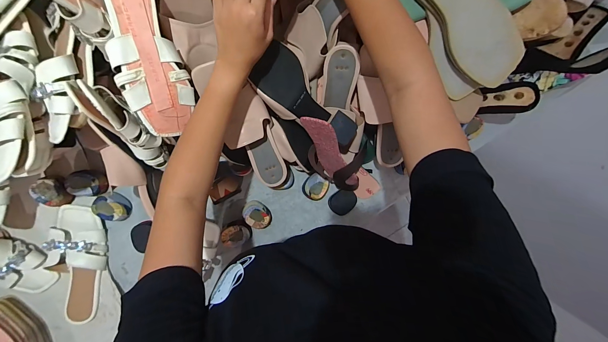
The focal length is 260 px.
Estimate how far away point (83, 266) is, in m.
0.497
